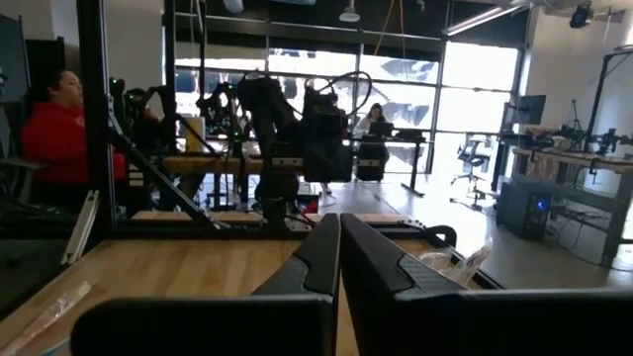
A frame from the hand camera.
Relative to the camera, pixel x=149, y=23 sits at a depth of 330.8 cm.
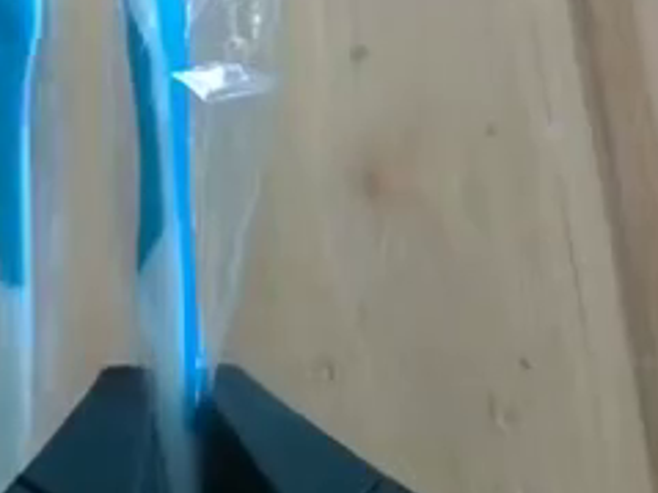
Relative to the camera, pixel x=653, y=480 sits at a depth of 14.2 cm.
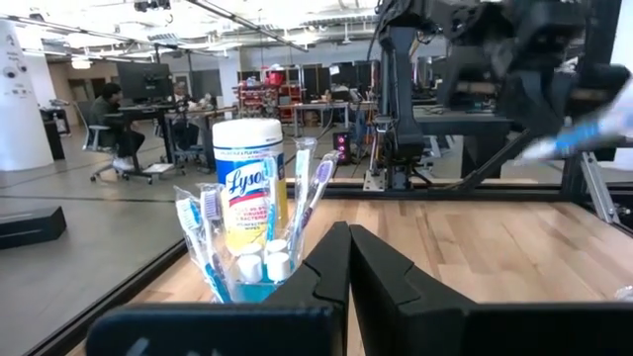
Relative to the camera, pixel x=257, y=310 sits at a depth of 3.5 cm.
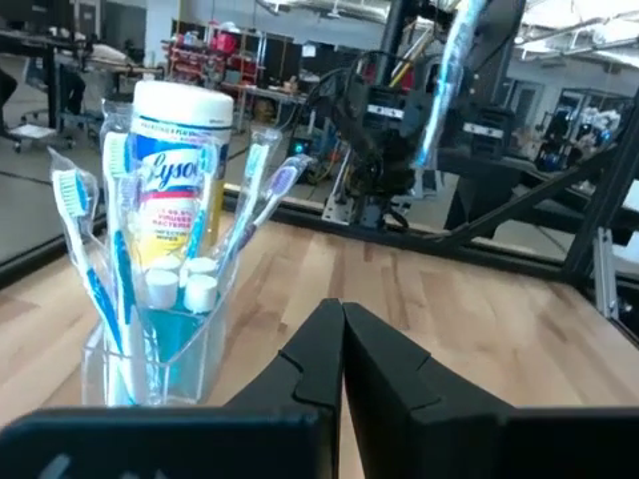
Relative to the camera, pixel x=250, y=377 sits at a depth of 34.7 cm.
